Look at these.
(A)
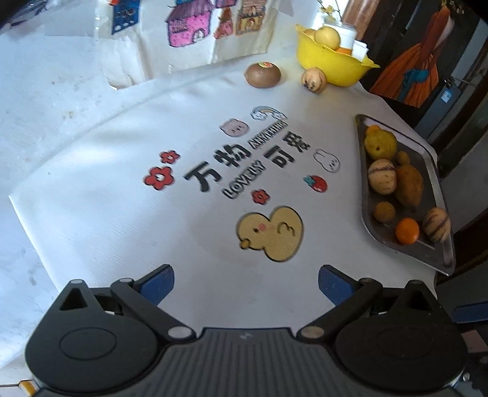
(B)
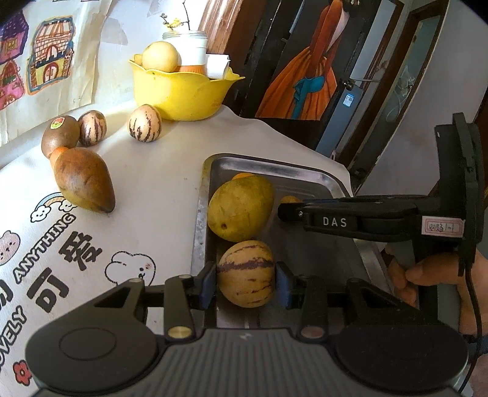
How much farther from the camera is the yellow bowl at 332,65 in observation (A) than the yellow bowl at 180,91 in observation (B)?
91 millimetres.
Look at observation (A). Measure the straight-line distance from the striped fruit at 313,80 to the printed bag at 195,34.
246 millimetres.
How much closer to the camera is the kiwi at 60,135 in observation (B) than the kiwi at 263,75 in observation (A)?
146 millimetres.
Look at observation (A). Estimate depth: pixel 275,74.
337 millimetres.
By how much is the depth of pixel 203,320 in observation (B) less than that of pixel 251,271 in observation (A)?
52 millimetres.
